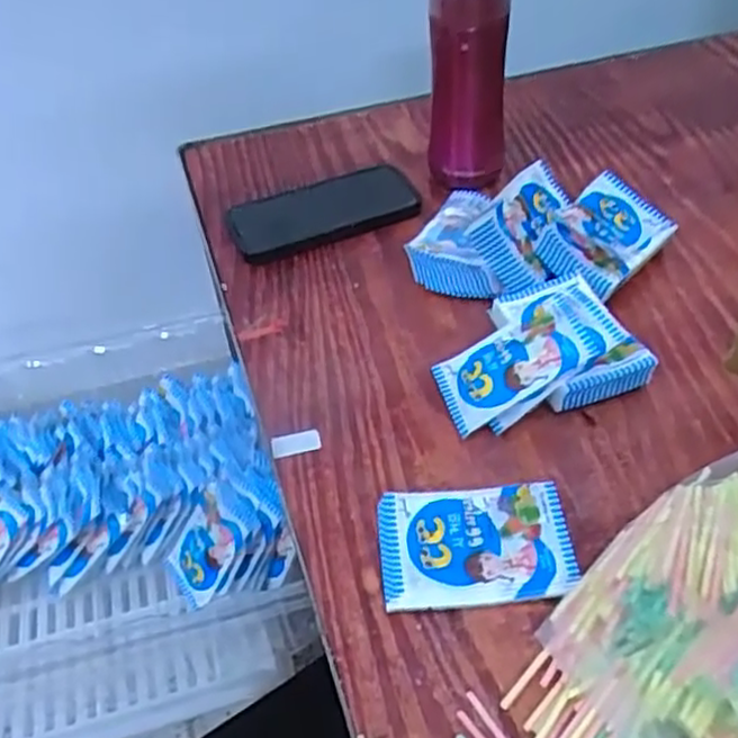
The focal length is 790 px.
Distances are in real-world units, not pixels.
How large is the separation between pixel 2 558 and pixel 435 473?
0.43m

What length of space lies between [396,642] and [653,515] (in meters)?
0.15

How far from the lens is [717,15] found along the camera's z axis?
3.383ft

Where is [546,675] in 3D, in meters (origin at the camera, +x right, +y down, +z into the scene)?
(0.090, 0.155, 0.400)

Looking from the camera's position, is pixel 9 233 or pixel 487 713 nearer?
pixel 487 713

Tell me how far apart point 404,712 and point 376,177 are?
1.628 ft

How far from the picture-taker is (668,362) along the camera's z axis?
1.815 ft

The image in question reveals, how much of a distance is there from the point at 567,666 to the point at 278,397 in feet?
0.88

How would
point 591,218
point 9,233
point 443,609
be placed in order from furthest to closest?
point 9,233, point 591,218, point 443,609

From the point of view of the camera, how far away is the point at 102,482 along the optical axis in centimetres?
71.8

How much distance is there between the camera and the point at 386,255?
659mm

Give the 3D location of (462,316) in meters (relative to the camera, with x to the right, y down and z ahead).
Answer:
(0.072, -0.040, 0.602)

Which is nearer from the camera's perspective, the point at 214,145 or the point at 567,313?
the point at 567,313

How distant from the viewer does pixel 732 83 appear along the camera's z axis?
2.799 feet

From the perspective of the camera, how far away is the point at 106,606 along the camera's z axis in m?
0.73

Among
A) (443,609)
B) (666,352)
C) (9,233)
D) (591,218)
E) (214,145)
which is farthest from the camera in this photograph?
(9,233)

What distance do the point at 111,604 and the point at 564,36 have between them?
0.82 m

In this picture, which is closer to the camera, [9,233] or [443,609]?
[443,609]

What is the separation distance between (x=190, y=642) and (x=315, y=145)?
506 millimetres

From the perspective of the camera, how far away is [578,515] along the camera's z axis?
0.47 metres

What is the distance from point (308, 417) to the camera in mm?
553

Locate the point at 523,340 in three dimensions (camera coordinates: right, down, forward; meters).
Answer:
(0.105, -0.019, 0.536)

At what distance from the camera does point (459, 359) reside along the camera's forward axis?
0.56 meters
